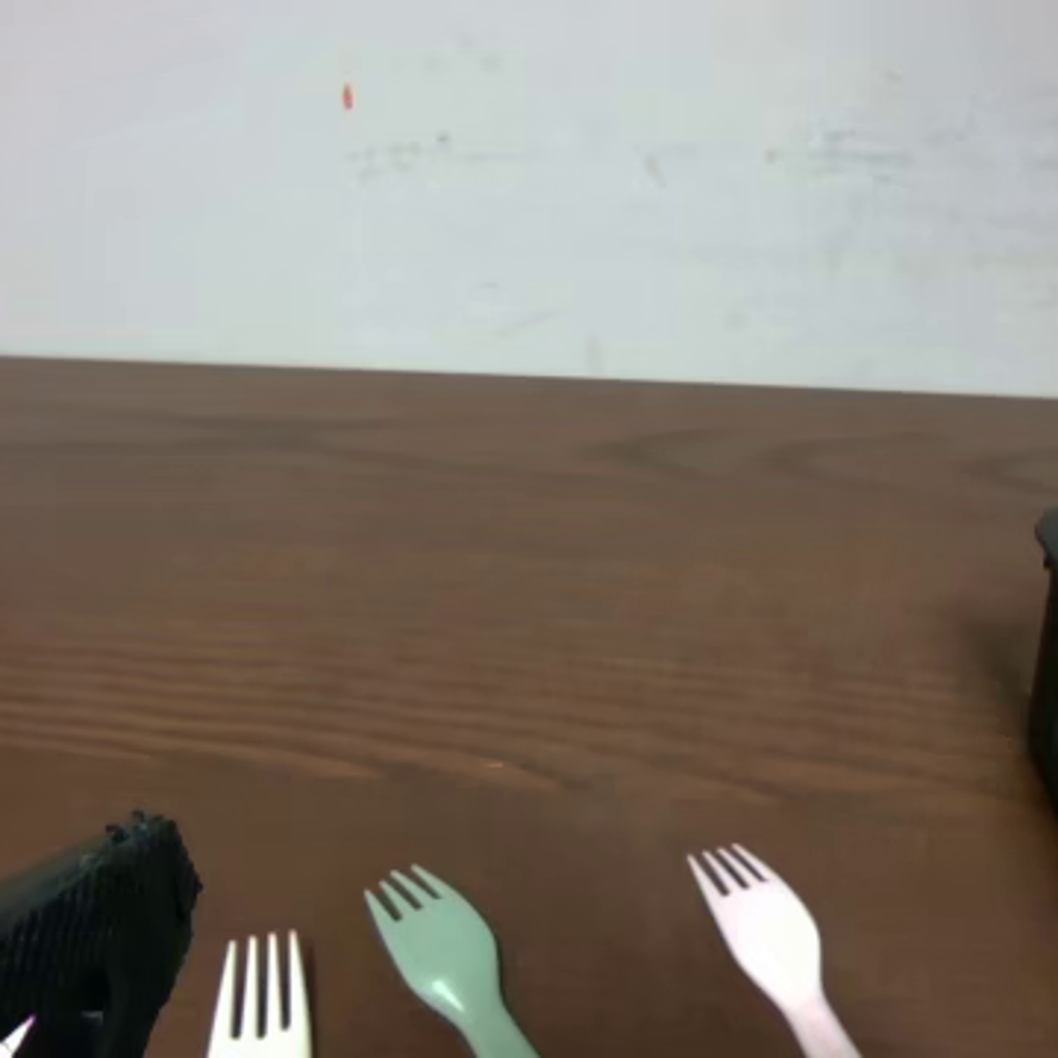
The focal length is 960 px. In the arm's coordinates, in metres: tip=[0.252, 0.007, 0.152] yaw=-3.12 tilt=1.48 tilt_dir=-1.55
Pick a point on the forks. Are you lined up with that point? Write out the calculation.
Forks: pixel (439, 956)
Where the gripper would land if it went straight down: below the picture
Offset right in the picture ~ -0.046 m
Offset up in the picture ~ 0.096 m
Picture right, in the arm's axes = (cos(yaw), sin(yaw)) = (cos(-3.12), sin(-3.12)) = (-1.000, -0.022)
Picture up, in the arm's axes = (-sin(yaw), cos(yaw)) = (0.022, -1.000)
Move = offset right * picture right + offset up * picture up = -0.046 * (-1.000, -0.022) + 0.096 * (0.022, -1.000) = (0.048, -0.095) m
Goal = tip + move = (0.252, 0.007) + (0.048, -0.095) = (0.300, -0.088) m
Distance to move = sqrt(0.048**2 + (-0.095)**2) = 0.106 m
Lined up (within 0.02 m)? 0.106 >= 0.02, so no
